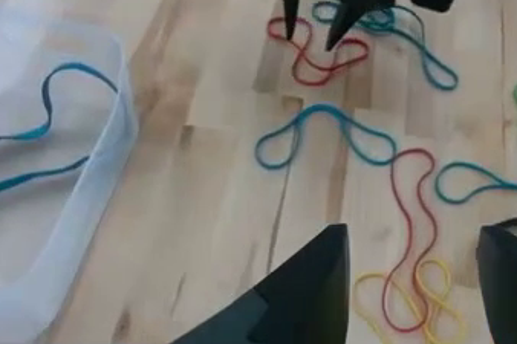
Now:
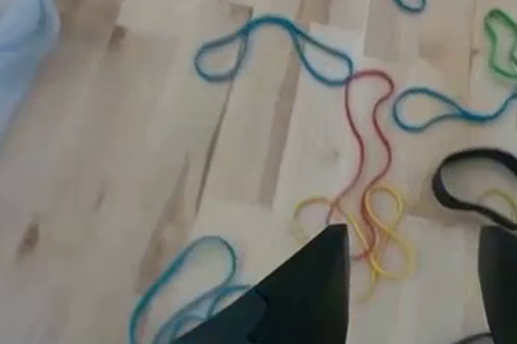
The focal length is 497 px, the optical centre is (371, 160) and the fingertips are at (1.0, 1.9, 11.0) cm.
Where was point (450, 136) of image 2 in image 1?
[490, 207]
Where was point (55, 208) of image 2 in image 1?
[143, 296]
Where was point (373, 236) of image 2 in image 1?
[426, 308]
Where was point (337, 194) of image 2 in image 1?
[390, 269]
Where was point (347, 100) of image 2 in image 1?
[393, 178]
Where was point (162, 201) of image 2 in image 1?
[234, 284]
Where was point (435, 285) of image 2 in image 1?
out of view
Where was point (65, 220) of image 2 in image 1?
[152, 307]
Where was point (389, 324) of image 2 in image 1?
out of view
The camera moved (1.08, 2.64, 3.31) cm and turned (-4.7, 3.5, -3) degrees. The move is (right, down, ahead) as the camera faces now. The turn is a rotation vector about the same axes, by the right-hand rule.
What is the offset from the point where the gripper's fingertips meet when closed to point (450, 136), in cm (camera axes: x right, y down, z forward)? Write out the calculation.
Match in image 1: (490, 207)
Lens distortion: small
Without the rotation = (490, 207) rotated by (4.7, -3.5, 3) degrees = (456, 171)
Disparity in y = 171 − 136 = 35 px
Pixels from centre = 171 − 160 = 11 px
Depth = (focal length × move down − pixels from centre × move ahead) ÷ disparity = (497 × 2.64 − 11 × 3.31) ÷ 35 = (1312.08 − 36.41) ÷ 35 = 1275.67 ÷ 35 = 36.4 cm
Right of the camera = (x − centre x) × depth ÷ focal length = (450 − 371) × 36.4 ÷ 497 = 5.8 cm
Down from the camera = (y − centre y) × depth ÷ focal length = (136 − 160) × 36.4 ÷ 497 = -1.8 cm
From the fingertips = (right, down, depth) − fingertips = (5.8, -1.8, 36.4) − (1.0, 1.9, 11.0) = (4.8, -3.7, 25.4) cm
Between the fingers? no
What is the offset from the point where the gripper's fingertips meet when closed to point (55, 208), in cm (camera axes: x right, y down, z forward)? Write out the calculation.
Match in image 1: (143, 296)
Lens distortion: small
Without the rotation = (143, 296) rotated by (4.7, -3.5, 3) degrees = (104, 244)
Disparity in x = 104 − 55 = 49 px
Pixels from centre = 104 − 371 = -267 px
Depth = (focal length × move right − pixels from centre × move ahead) ÷ disparity = (497 × 1.08 − (-267) × 3.31) ÷ 49 = (536.76 − (-883.77)) ÷ 49 = 1420.53 ÷ 49 = 29.0 cm
Right of the camera ≈ -18.6 cm
Down from the camera ≈ 2.8 cm
From the fingertips = (right, down, depth) − fingertips = (-18.6, 2.8, 29.0) − (1.0, 1.9, 11.0) = (-19.6, 0.9, 18.0) cm
Between the fingers? no
